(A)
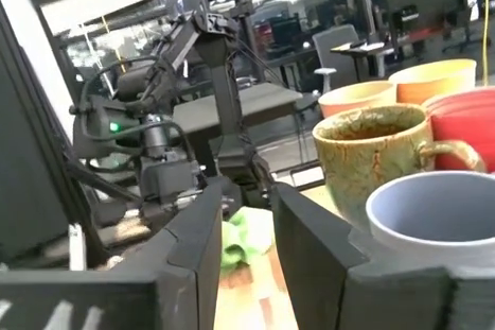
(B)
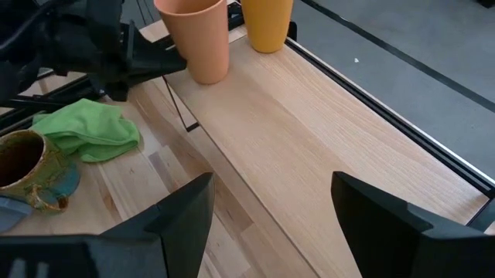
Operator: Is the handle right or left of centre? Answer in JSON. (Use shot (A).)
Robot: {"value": "right"}
